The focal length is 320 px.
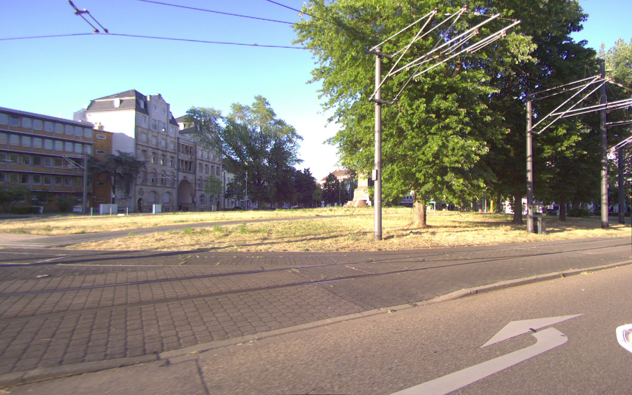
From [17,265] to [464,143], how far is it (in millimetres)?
13684

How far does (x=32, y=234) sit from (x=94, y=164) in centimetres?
5261

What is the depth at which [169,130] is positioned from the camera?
76424 millimetres

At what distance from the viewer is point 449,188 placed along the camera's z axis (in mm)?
15475

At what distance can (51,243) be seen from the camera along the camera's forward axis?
34.9 ft

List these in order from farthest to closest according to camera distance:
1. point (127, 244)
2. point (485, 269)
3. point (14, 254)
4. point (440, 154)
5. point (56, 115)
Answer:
1. point (56, 115)
2. point (440, 154)
3. point (127, 244)
4. point (14, 254)
5. point (485, 269)

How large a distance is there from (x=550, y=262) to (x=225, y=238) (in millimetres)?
9838

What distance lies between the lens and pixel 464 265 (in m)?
7.71

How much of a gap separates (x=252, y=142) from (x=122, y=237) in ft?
164

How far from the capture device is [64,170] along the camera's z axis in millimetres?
59921

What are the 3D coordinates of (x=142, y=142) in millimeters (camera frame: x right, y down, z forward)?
(-37047, -11649, 68300)

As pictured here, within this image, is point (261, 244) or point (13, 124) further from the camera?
point (13, 124)

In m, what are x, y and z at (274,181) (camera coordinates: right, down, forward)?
(-9.32, -3.74, 68.53)

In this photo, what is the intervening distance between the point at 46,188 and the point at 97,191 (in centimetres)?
1016

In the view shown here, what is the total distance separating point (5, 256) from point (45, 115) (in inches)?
2536

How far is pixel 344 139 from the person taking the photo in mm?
19031

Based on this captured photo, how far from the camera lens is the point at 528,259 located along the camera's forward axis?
8.83 metres

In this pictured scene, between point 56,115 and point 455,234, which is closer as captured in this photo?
point 455,234

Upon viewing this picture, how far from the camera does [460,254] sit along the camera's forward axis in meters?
9.65

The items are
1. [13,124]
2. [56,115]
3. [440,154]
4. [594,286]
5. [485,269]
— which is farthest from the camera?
[56,115]

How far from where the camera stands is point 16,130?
54177 millimetres

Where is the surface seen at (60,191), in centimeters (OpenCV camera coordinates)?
(-4746, -150, 5956)

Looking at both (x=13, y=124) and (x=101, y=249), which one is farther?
(x=13, y=124)
